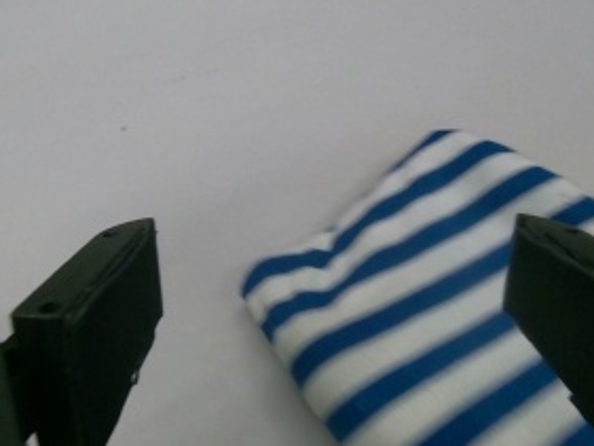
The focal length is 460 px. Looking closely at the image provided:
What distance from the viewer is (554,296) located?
0.271 ft

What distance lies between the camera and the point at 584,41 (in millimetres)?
282

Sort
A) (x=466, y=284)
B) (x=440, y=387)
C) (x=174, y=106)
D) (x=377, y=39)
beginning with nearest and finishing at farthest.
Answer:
(x=440, y=387) < (x=466, y=284) < (x=174, y=106) < (x=377, y=39)

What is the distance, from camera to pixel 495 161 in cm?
20.3

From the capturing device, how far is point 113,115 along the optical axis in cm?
23.5

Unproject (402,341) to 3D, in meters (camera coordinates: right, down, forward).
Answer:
(0.037, 0.041, 0.161)

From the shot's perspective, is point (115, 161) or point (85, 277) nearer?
point (85, 277)

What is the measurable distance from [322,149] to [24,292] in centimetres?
14.1

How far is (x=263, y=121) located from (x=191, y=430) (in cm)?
14.8

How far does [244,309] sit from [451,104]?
157mm

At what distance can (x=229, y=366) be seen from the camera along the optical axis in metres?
0.158

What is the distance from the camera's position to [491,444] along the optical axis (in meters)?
0.144

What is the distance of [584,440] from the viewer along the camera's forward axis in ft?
0.463

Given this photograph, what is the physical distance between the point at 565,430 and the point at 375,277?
0.076 m

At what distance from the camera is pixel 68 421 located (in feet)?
0.217

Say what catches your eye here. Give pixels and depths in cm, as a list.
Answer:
- cloth (430,301): 17.1 cm

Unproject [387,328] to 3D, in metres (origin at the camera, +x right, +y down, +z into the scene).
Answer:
(0.032, 0.037, 0.164)

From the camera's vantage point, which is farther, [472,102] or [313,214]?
[472,102]
